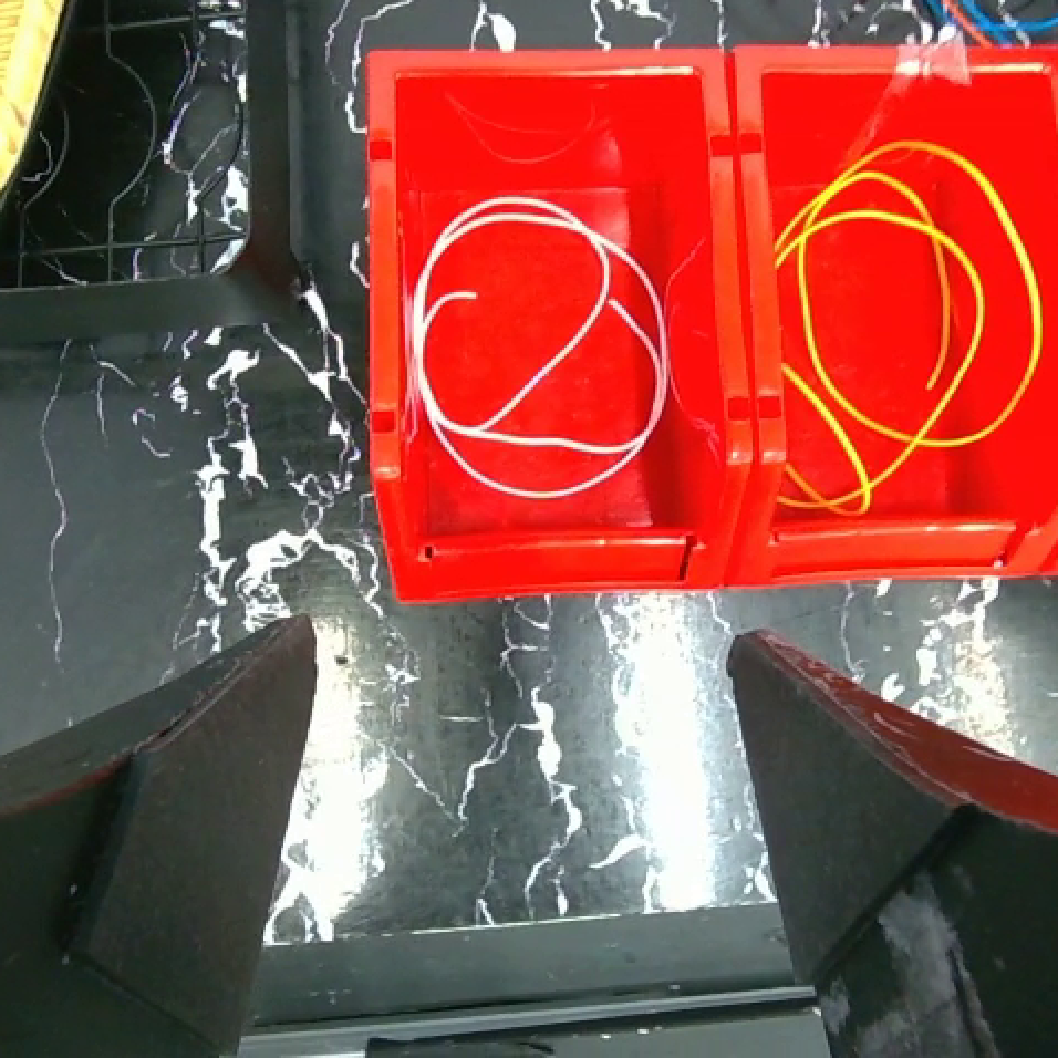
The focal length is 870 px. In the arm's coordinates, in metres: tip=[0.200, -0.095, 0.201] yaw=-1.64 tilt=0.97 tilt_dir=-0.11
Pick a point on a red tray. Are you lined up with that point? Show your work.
Red tray: at (614, 138)
Where the gripper would land if lowered straight down: (509, 635)
Gap right in the image ~ 0.036 m
Gap up in the image ~ 0.182 m
Image right, in the arm's axes = (cos(yaw), sin(yaw)) = (cos(-1.64), sin(-1.64)) = (-0.069, -0.998)
Image up, in the arm's axes = (-sin(yaw), cos(yaw)) = (0.998, -0.069)
Move = gap right * image right + gap up * image up = 0.036 * (-0.069, -0.998) + 0.182 * (0.998, -0.069) = (0.179, -0.048) m
New position = tip + move = (0.200, -0.095) + (0.179, -0.048) = (0.379, -0.143) m
Distance to move = sqrt(0.179**2 + (-0.048)**2) = 0.185 m
Lined up (within 0.02 m)? 0.185 >= 0.02, so no
